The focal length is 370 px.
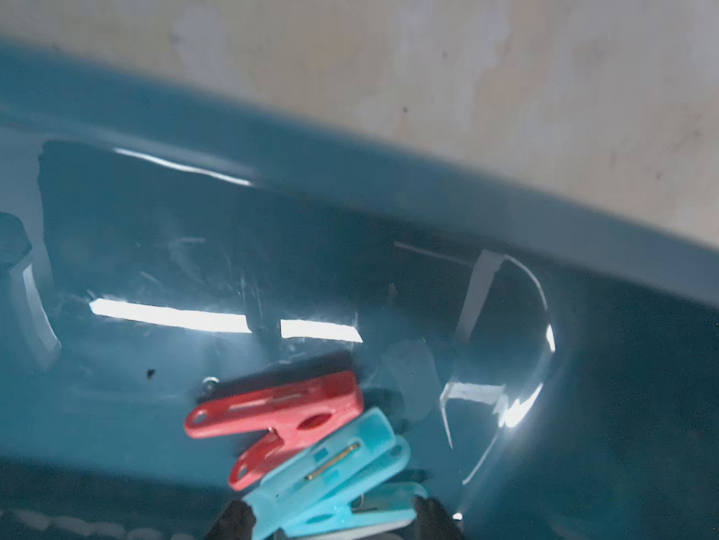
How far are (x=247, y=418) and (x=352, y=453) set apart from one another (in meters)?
0.036

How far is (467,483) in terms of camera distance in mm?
146

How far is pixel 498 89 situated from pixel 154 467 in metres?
0.159

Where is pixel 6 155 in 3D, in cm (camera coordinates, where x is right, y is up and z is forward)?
(-8.7, 2.6, 8.6)

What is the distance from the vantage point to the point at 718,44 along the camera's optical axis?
0.098 m

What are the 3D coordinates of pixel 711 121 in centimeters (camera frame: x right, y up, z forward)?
(9.2, 3.6, 10.5)

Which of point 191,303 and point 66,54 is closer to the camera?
point 66,54

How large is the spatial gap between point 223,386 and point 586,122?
0.127 meters

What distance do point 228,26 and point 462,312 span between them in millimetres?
94

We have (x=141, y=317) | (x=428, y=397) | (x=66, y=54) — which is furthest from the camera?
(x=428, y=397)

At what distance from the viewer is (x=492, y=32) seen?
91 millimetres

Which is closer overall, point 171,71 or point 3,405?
point 171,71

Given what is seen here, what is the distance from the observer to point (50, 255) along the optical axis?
9.6 cm

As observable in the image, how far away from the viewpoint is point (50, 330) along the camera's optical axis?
10.4 cm

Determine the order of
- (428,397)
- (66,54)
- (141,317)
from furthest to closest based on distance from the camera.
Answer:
(428,397), (141,317), (66,54)

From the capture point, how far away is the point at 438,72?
0.093m

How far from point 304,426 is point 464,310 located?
0.061 m

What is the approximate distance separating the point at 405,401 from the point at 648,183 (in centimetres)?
9.3

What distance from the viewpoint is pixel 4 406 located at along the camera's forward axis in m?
0.113

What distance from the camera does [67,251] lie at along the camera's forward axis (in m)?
0.096

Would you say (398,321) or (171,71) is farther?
(398,321)

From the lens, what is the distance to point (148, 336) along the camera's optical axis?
0.356ft

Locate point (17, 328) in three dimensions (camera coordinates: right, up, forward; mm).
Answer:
(-103, -16, 103)
